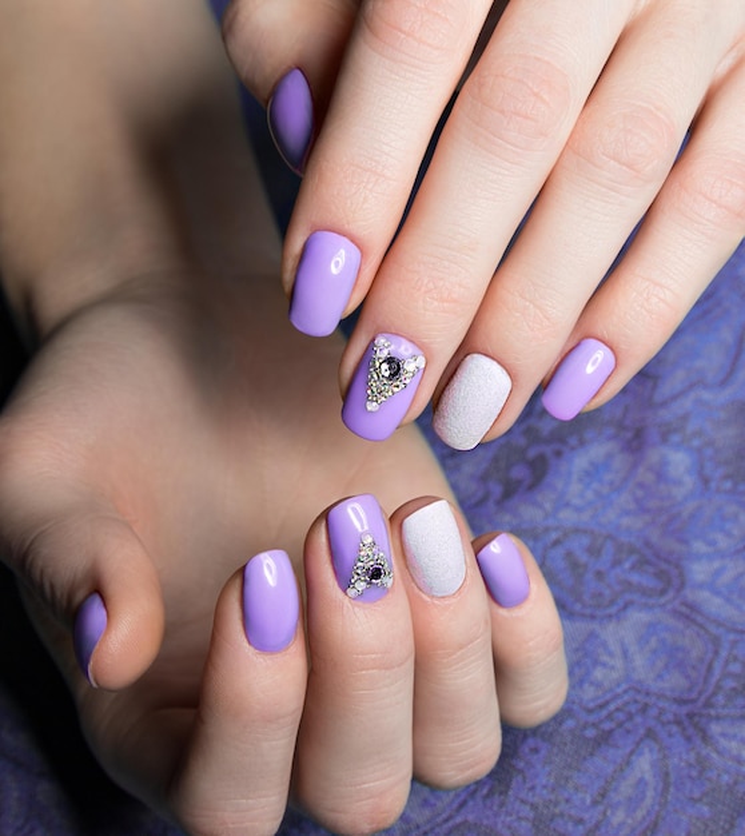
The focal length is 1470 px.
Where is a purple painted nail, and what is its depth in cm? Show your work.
Pixel: (382, 386)
Endpoints: (362, 437), (403, 338)
Apparent size = √((403 − 362)² + (437 − 338)²) = 107 px
Real size ≈ 1.4 cm
Distance from the camera = focal length × real size ÷ apparent size = 1470 × 1.4 ÷ 107 = 19.2 cm
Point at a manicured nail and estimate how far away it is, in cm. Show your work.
Pixel: (361, 548)
Endpoints: (353, 497), (369, 602)
Apparent size = √((369 − 353)² + (602 − 497)²) = 106 px
Real size ≈ 1.4 cm
Distance from the camera = focal length × real size ÷ apparent size = 1470 × 1.4 ÷ 106 = 19.4 cm
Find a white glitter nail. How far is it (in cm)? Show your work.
Pixel: (434, 549)
Endpoints: (426, 505), (443, 596)
Apparent size = √((443 − 426)² + (596 − 505)²) = 93 px
Real size ≈ 1.3 cm
Distance from the camera = focal length × real size ÷ apparent size = 1470 × 1.3 ÷ 93 = 20.5 cm
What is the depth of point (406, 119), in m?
0.186
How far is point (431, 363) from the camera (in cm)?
19.6
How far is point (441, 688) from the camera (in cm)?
21.5
